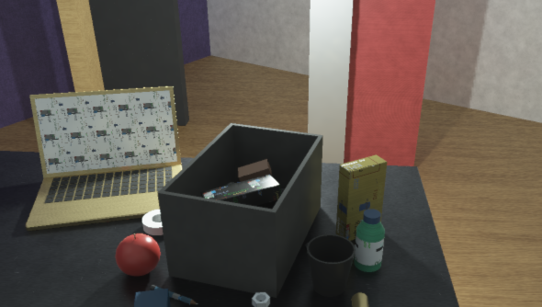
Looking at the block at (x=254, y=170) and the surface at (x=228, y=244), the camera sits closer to the surface at (x=228, y=244).
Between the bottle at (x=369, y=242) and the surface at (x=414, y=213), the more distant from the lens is the surface at (x=414, y=213).
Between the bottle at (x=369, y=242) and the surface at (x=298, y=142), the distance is 27.2 cm.
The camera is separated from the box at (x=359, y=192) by 95.5 cm.
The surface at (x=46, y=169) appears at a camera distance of 122.3 cm.
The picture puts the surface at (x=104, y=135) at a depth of 123.2 cm.
